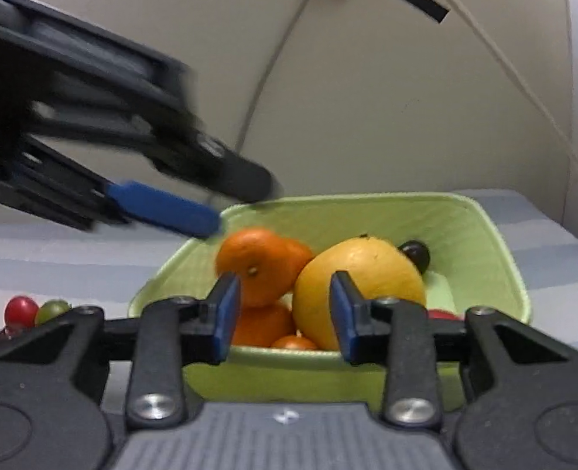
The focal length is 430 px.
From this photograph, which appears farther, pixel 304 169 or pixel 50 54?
pixel 304 169

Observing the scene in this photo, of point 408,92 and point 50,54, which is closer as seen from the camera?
point 50,54

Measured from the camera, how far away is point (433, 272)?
287 millimetres

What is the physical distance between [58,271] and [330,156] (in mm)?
293

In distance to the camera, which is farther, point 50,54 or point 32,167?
point 32,167

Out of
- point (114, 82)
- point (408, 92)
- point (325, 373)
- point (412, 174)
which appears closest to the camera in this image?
point (114, 82)

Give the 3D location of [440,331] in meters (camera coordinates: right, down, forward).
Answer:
(0.033, 0.022, 0.091)

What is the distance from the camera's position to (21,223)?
1.658 ft

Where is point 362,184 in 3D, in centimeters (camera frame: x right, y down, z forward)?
(7.8, -5.3, 45.6)

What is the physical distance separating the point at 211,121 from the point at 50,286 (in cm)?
23.4

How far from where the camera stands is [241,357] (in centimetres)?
15.4

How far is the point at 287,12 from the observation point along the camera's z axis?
0.388 metres

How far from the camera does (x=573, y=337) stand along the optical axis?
19.7 centimetres

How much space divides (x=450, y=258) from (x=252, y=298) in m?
0.142

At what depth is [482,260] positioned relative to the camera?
0.220 m

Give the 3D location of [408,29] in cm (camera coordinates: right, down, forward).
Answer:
(12.0, -20.1, 38.4)

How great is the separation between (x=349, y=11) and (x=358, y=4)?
0.011 m

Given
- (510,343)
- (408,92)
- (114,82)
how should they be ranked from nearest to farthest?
(510,343)
(114,82)
(408,92)

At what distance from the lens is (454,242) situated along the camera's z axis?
272 millimetres

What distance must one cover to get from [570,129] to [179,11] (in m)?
0.450

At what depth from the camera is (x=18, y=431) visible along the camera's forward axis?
1.88 inches

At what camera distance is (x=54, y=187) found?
17.8cm

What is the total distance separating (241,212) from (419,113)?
229mm
